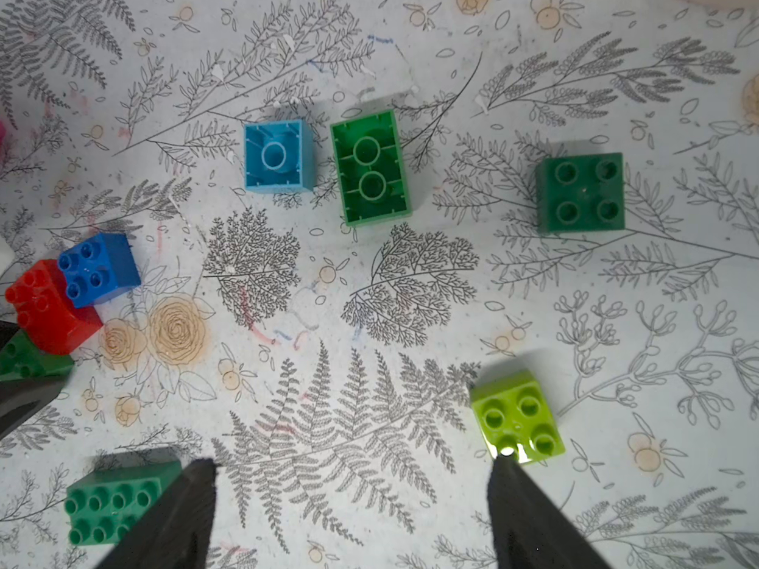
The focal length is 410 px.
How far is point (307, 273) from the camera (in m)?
0.227
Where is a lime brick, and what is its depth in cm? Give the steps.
Pixel: (509, 404)
Endpoints: (483, 433), (549, 408)
Apparent size = √((549 − 483)² + (433 − 408)²) = 71 px
Physical size ≈ 3.1 cm
Distance = focal length × physical size ÷ apparent size = 410 × 3.1 ÷ 71 = 17.9 cm
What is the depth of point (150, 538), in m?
0.069
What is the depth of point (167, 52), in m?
0.247
